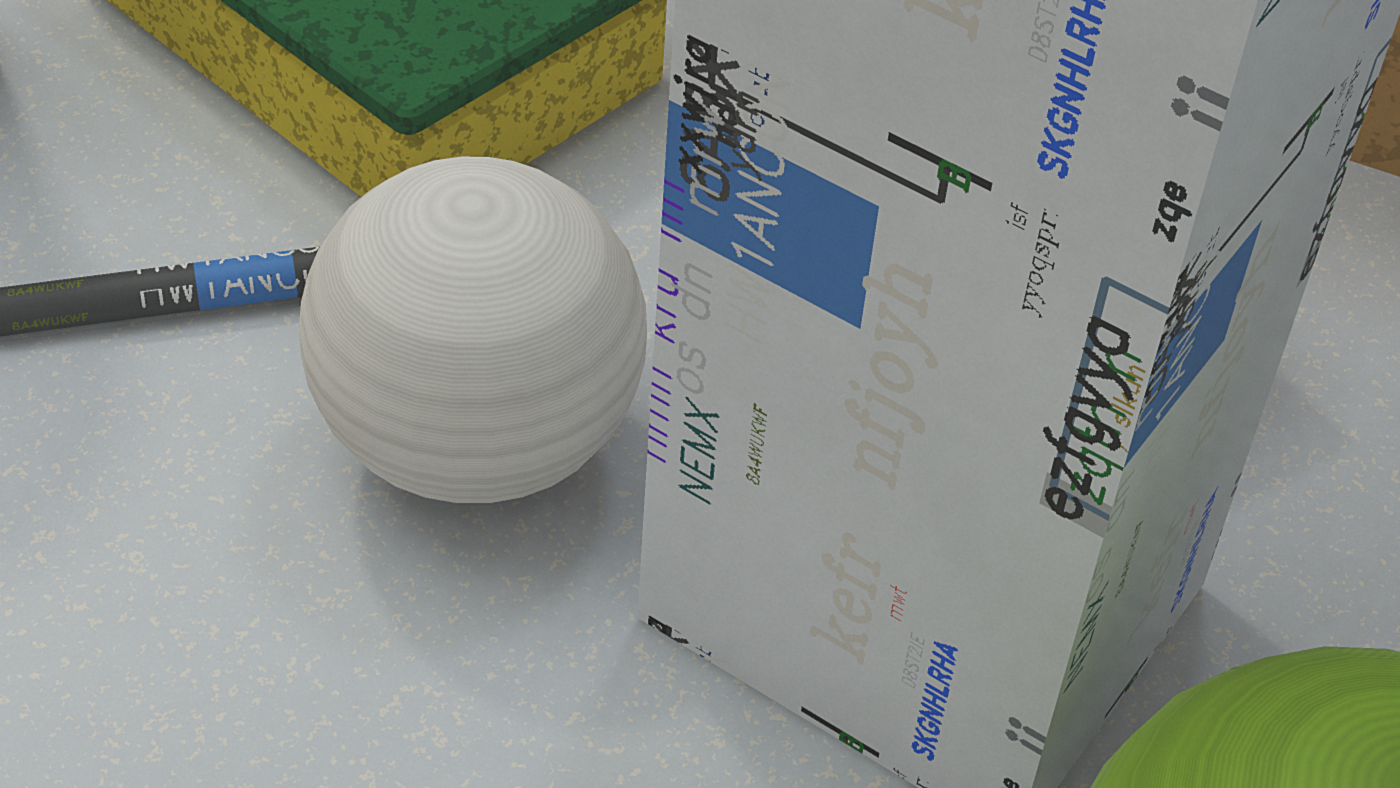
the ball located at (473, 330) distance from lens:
36.5 centimetres
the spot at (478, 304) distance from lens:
36.5 centimetres
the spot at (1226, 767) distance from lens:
29.7 centimetres
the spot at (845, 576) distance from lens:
34.9 centimetres
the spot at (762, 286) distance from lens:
32.0 centimetres
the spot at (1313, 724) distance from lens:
29.7 centimetres
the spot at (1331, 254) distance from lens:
45.9 centimetres
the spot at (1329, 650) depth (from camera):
31.7 centimetres
